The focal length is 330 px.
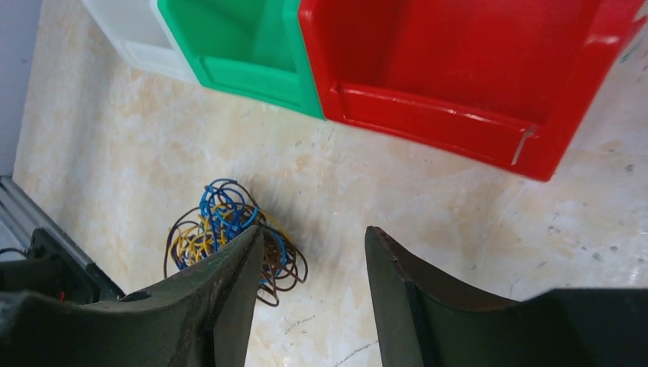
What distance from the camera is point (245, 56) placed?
0.877 ft

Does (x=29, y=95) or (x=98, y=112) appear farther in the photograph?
(x=29, y=95)

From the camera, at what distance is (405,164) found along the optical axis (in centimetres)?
20.4

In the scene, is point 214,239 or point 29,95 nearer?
point 214,239

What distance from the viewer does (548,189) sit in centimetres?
16.4

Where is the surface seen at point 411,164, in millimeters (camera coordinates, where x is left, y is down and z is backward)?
(-53, -13, -202)

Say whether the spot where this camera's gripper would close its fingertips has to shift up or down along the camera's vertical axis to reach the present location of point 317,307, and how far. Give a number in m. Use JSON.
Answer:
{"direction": "down", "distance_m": 0.065}

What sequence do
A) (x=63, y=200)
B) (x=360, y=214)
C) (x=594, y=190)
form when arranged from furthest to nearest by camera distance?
(x=63, y=200)
(x=360, y=214)
(x=594, y=190)

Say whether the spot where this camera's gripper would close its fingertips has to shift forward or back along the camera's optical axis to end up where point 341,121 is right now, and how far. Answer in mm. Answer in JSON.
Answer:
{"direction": "forward", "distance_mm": 41}

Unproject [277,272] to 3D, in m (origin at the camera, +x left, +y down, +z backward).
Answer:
(0.032, 0.059, -0.227)

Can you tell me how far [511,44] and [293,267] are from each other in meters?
0.191

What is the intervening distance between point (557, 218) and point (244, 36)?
0.804 ft

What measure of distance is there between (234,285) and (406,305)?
5.0cm

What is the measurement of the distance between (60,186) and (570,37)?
586 millimetres

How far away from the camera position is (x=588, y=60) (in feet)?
0.329

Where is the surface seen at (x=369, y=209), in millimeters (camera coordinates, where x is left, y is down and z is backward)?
(-29, 15, -215)

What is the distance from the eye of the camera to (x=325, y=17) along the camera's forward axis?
0.153m

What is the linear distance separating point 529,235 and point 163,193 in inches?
12.43

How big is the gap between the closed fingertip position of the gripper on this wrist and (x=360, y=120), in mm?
69

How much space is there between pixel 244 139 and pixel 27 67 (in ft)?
1.860

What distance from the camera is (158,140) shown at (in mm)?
343

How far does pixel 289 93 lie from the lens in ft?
0.671

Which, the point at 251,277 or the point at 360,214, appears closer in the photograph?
the point at 251,277

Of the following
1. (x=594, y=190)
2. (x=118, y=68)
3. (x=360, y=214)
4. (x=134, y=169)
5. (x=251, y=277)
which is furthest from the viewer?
(x=118, y=68)

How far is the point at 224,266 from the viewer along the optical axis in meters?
0.095

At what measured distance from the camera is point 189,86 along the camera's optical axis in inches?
12.61

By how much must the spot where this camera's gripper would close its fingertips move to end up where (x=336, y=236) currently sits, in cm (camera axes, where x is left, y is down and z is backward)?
(-1.2, 1.4, -7.8)
